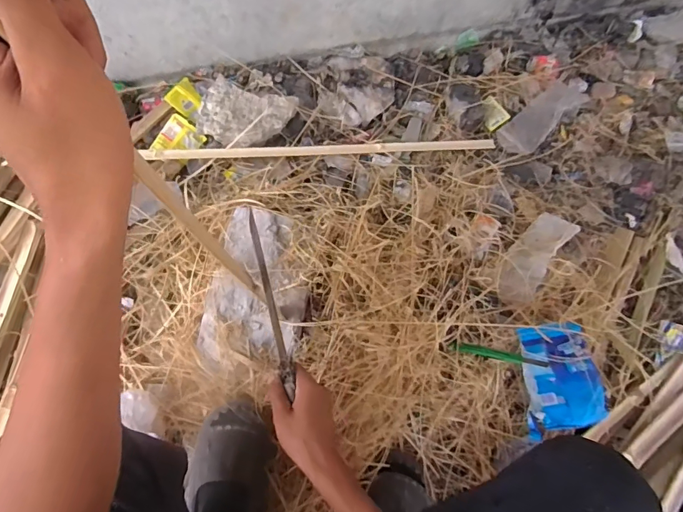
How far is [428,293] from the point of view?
87.3 centimetres

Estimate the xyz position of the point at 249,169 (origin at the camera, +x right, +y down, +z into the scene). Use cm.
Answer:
(-23.2, -21.5, 107.5)

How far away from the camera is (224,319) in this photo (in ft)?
2.745

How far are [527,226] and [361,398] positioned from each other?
1.870 feet

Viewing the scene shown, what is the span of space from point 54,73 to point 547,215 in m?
1.087

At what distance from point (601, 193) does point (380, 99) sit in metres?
0.598

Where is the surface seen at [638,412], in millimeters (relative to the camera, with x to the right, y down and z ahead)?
(555, 296, 893)

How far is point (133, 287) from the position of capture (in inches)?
35.15

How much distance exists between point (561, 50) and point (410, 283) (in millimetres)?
930

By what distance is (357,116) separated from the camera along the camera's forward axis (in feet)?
3.789

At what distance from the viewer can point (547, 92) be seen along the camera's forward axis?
128.8 centimetres

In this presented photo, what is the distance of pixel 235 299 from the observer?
848 mm

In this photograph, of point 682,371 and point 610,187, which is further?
point 610,187

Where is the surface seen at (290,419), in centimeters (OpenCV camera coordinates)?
(-6.0, 19.1, 50.8)

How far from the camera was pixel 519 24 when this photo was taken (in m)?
1.322

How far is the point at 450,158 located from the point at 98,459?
1037 mm

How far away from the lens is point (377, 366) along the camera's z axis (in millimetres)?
818

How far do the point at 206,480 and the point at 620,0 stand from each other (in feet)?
5.391

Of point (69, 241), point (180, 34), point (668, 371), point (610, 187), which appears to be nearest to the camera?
point (69, 241)

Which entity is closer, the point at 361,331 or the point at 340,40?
the point at 361,331

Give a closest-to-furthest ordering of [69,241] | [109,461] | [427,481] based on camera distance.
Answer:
[69,241] < [109,461] < [427,481]

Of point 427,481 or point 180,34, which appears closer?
point 427,481

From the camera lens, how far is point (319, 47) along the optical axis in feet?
4.024
